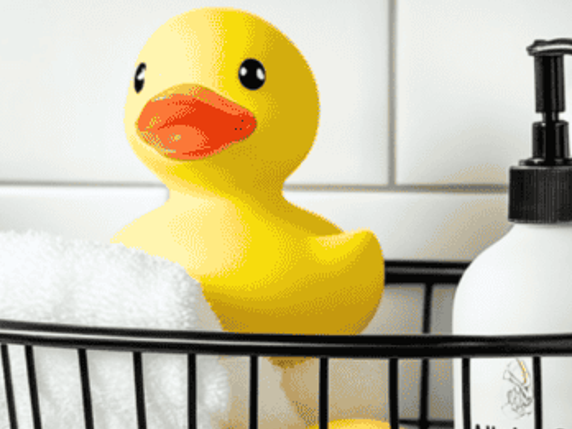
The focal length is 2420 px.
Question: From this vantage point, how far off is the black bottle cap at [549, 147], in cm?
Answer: around 71.6 cm

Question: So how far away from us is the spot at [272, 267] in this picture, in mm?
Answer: around 749 mm

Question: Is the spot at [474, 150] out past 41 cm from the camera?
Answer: yes

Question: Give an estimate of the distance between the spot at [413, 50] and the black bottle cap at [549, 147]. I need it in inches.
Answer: around 5.9 in

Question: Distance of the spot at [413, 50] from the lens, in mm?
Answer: around 855 mm

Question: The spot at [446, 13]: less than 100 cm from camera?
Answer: yes

